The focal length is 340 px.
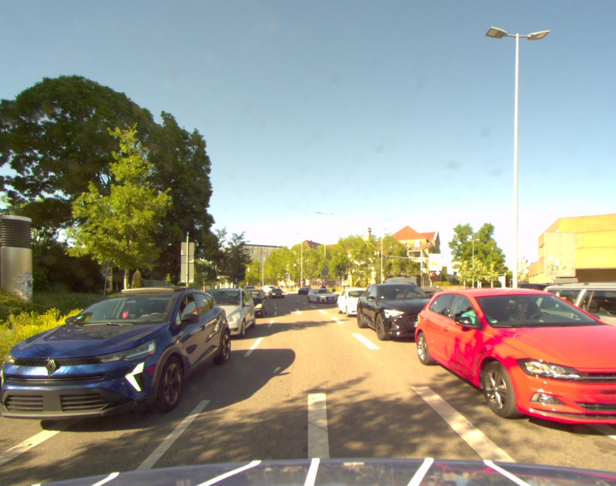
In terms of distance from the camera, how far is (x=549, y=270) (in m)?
11.7

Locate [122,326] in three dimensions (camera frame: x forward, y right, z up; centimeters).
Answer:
(483, -271, -123)

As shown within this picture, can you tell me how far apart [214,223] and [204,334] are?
29413 millimetres

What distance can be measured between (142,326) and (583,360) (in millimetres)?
6242

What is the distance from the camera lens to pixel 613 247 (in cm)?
2847

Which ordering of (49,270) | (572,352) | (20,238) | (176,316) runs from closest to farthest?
(572,352) < (176,316) < (20,238) < (49,270)

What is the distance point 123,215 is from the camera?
10258 millimetres

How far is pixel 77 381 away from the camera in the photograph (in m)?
3.29

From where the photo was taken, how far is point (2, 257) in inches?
526

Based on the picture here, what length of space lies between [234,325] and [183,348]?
209 inches

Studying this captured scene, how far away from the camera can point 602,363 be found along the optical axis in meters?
3.10

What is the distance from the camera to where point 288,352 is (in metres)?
8.30

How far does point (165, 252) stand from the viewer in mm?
29140

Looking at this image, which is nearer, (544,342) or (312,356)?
(544,342)

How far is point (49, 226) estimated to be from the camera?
30585 millimetres

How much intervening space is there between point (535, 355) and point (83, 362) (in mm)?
4764

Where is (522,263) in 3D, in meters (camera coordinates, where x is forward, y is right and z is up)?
(13.94, 9.05, -0.92)

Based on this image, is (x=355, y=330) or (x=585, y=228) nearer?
(x=355, y=330)

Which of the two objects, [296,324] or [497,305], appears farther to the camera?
[296,324]

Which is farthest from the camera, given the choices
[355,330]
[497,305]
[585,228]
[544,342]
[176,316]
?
[585,228]

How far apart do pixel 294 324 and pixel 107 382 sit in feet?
38.9

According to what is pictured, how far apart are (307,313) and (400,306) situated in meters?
12.7

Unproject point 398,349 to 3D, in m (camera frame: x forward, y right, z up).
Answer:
(8.29, 2.35, -2.76)
